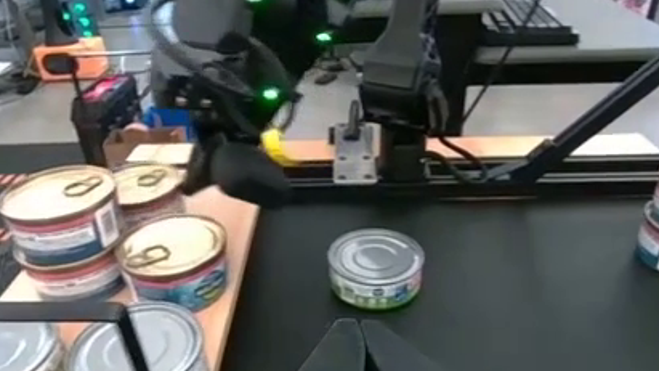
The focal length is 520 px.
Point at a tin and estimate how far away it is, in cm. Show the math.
Position in the image: (56, 207)
Edges: (10, 231), (116, 201)
Span in pixels = √((116 − 10)² + (231 − 201)²) = 110 px
True span ≈ 7.6 cm
Distance = focal length × true span ÷ span in pixels = 520 × 7.6 ÷ 110 = 35.9 cm
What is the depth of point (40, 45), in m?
4.055
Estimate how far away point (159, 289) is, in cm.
38.5
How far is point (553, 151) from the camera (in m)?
0.587
